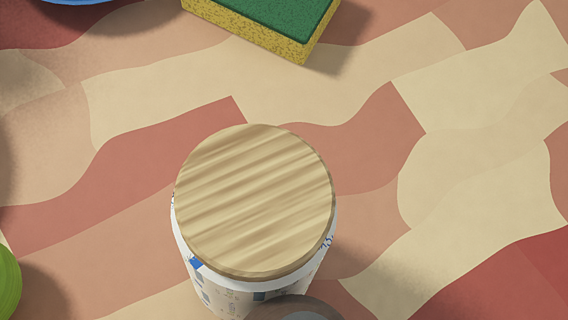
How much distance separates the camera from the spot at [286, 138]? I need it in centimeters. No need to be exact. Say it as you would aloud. thirty centimetres
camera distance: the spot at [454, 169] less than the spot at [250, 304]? no
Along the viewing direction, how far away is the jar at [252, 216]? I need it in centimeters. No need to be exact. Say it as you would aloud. twenty-eight centimetres
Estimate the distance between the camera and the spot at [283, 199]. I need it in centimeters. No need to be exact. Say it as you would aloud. twenty-eight centimetres
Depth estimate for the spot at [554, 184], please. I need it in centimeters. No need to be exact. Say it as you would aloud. forty-six centimetres
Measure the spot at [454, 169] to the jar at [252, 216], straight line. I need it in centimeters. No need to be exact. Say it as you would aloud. twenty-three centimetres
